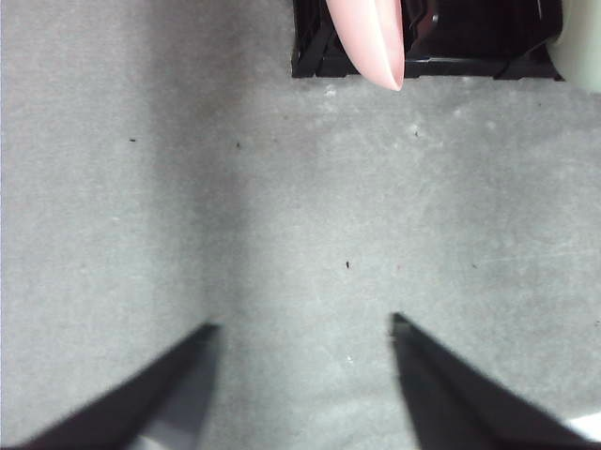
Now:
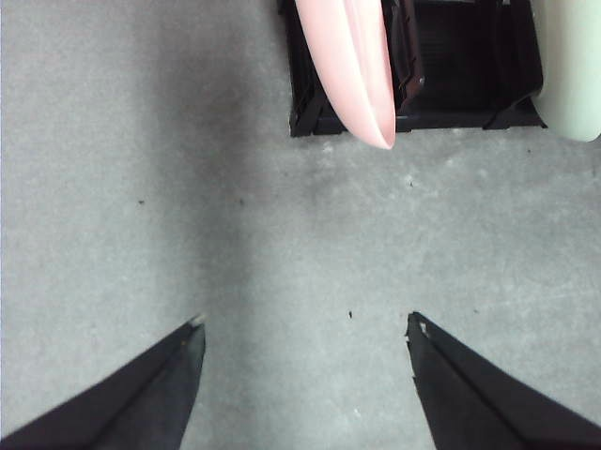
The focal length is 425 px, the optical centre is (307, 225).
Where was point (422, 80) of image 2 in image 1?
[435, 17]
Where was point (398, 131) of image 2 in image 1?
[406, 76]
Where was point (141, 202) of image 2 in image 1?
[132, 141]
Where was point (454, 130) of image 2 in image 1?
[464, 79]
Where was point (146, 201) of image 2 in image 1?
[137, 139]
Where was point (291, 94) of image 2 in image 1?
[294, 30]
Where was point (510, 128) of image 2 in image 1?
[522, 79]
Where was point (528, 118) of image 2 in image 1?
[541, 69]
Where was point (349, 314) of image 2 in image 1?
[346, 264]
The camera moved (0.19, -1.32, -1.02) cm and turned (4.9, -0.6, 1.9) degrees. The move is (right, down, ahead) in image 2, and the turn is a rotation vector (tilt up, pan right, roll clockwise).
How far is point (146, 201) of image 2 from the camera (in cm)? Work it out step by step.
Match in image 1: (137, 139)
Lens distortion: small
With the camera's turn undone = (137, 139) rotated by (-4.9, 0.6, -1.9) degrees = (142, 182)
Parallax in y = 182 - 201 = -19 px
Pixels from centre = 182 - 225 = -43 px
Depth = (focal length * move down - pixels from centre * move ahead) / parallax = (425 * (-1.32) - (-43) * (-1.02)) / (-19) = (-561 - 43.86) / (-19) = -604.86 / (-19) = 31.8 cm
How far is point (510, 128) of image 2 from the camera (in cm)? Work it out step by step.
Match in image 1: (522, 79)
Lens distortion: small
With the camera's turn undone = (522, 79) rotated by (-4.9, 0.6, -1.9) degrees = (518, 111)
Parallax in y = 111 - 128 = -17 px
Pixels from centre = 111 - 225 = -114 px
Depth = (focal length * move down - pixels from centre * move ahead) / parallax = (425 * (-1.32) - (-114) * (-1.02)) / (-17) = (-561 - 116.28) / (-17) = -677.28 / (-17) = 39.8 cm
